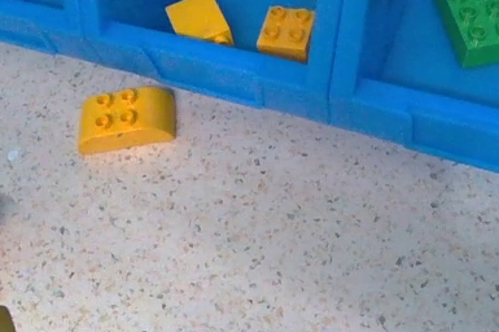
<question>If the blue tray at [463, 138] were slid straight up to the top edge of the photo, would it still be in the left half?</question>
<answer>no</answer>
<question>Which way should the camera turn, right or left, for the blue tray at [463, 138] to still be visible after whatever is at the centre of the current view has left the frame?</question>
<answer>right</answer>
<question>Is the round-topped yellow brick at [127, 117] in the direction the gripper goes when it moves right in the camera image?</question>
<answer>no</answer>
